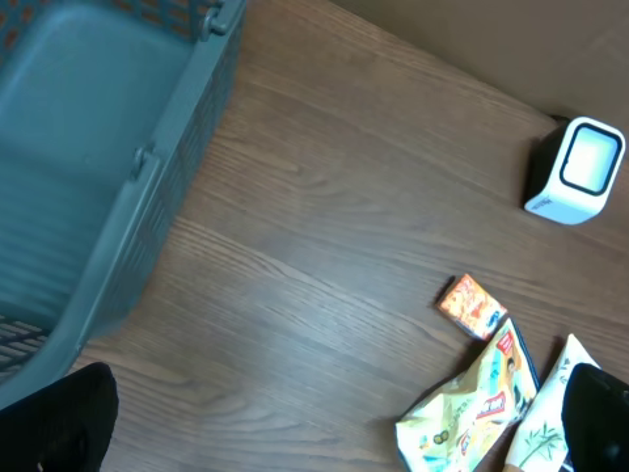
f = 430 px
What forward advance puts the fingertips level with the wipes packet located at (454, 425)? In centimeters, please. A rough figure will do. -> 26 centimeters.
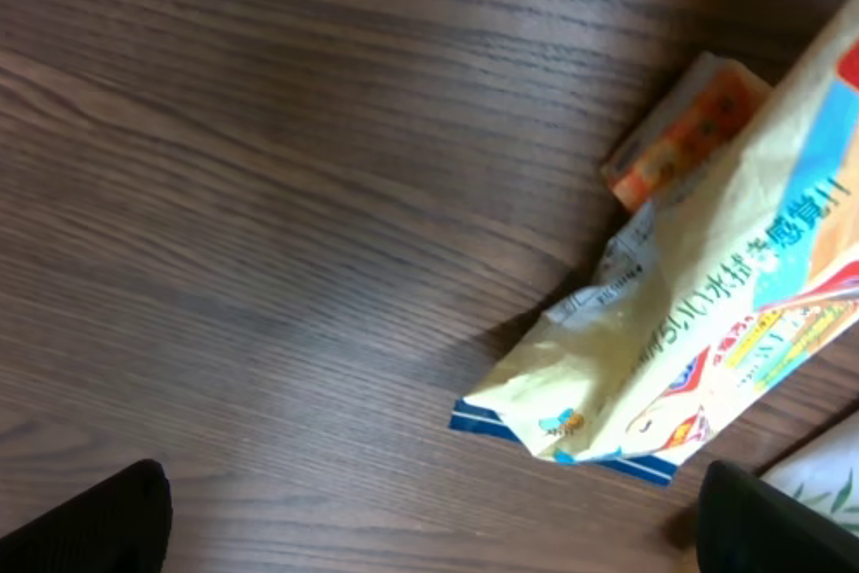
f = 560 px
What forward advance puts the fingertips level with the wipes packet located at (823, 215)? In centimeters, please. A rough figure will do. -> 5 centimeters.
